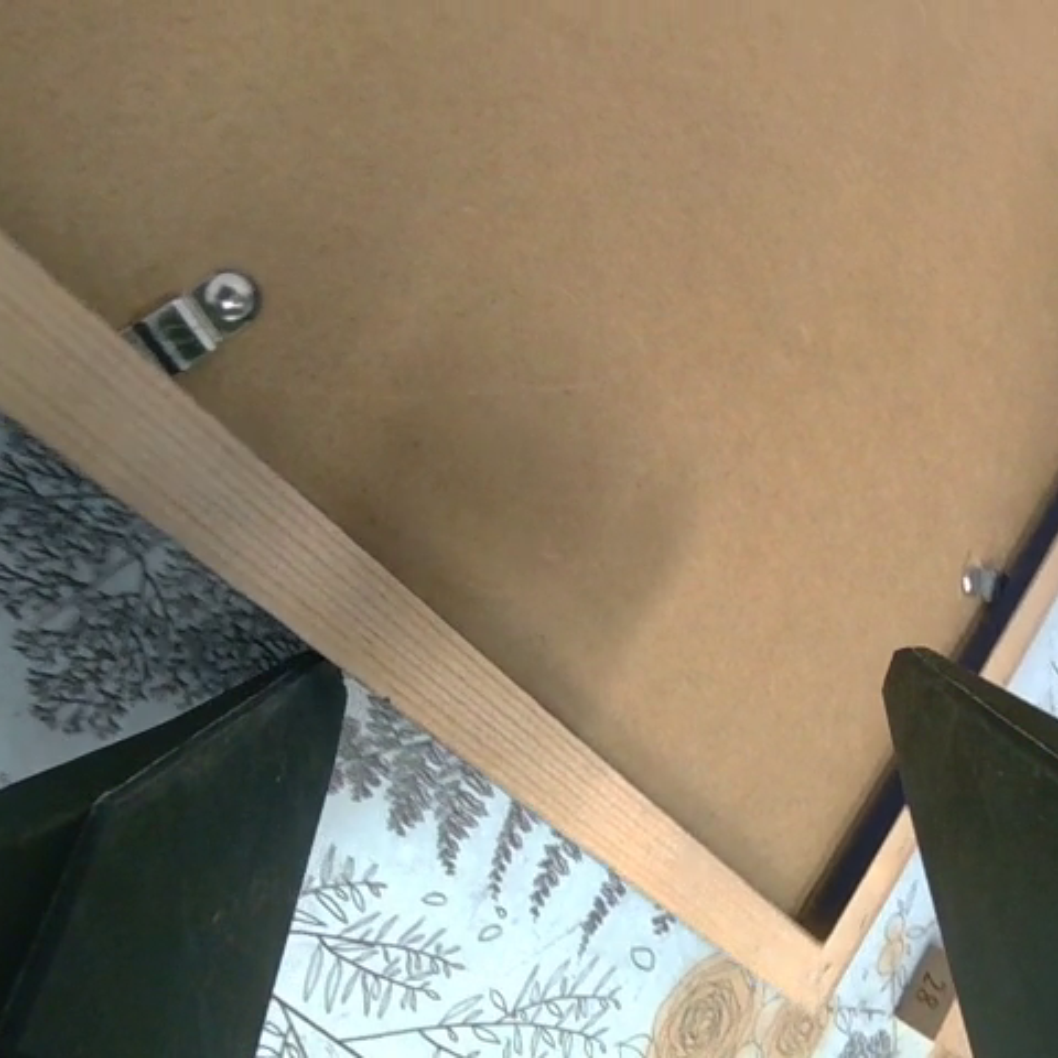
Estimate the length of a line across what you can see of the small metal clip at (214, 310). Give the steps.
True size: about 1.7 cm
Edges: (147, 354), (254, 285)
Apparent size = sqrt((254 - 147)^2 + (354 - 285)^2) = 127 px
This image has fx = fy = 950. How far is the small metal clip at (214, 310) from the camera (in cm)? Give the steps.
Distance from the camera = focal length * true size / apparent size = 950 * 1.7 / 127 = 12.7 cm
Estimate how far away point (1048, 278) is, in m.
0.26
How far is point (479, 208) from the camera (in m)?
0.15
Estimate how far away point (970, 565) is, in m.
0.25
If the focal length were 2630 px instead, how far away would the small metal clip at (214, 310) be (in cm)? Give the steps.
Distance from the camera = focal length * true size / apparent size = 2630 * 1.7 / 127 = 35.2 cm
